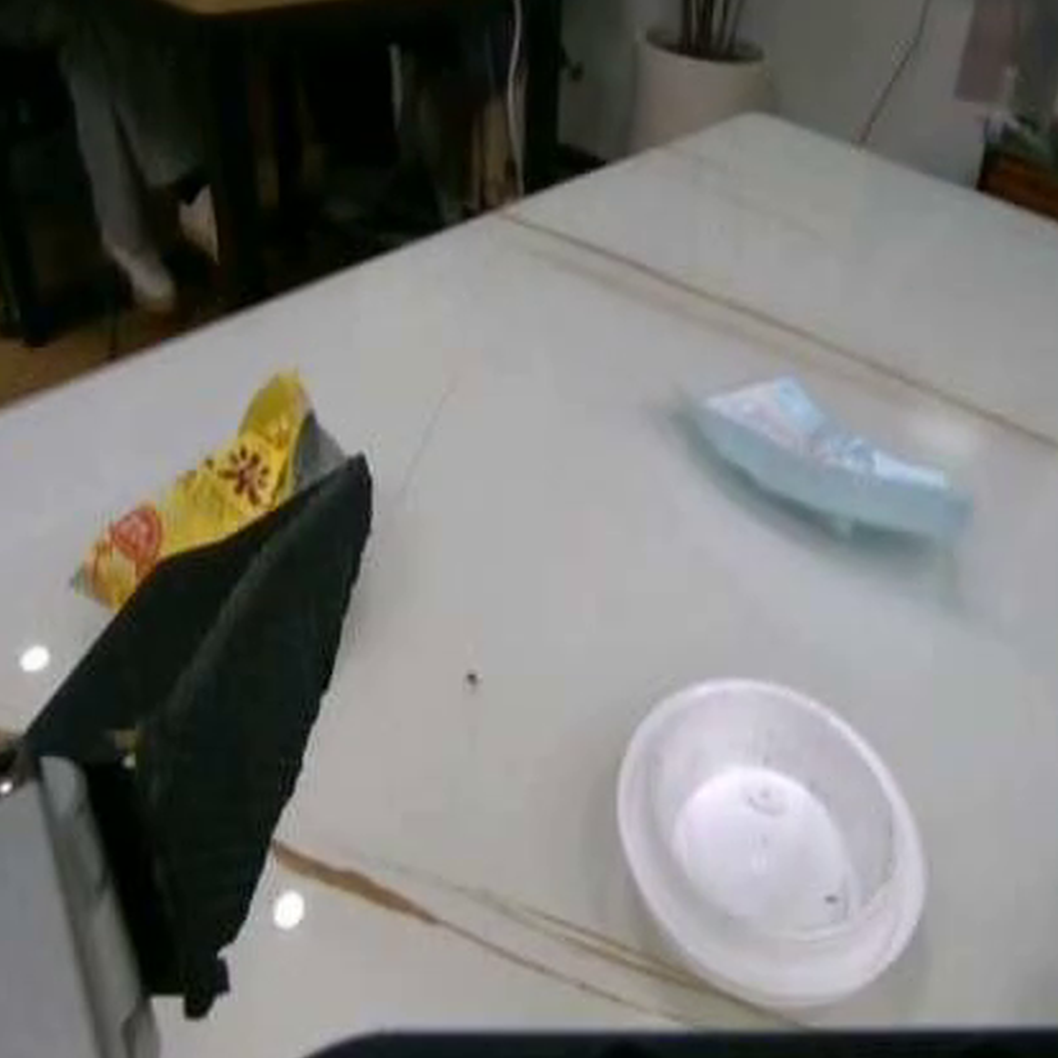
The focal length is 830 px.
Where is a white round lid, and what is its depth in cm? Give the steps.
Location: (770, 836)
Edge pixels: (660, 926), (876, 754)
Apparent size = sqrt((876 - 660)^2 + (926 - 754)^2) = 276 px
Physical size: about 8.7 cm
Depth = focal length * physical size / apparent size = 830 * 8.7 / 276 = 26.2 cm
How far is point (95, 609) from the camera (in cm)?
29.9
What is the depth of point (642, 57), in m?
2.25
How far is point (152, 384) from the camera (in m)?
0.40
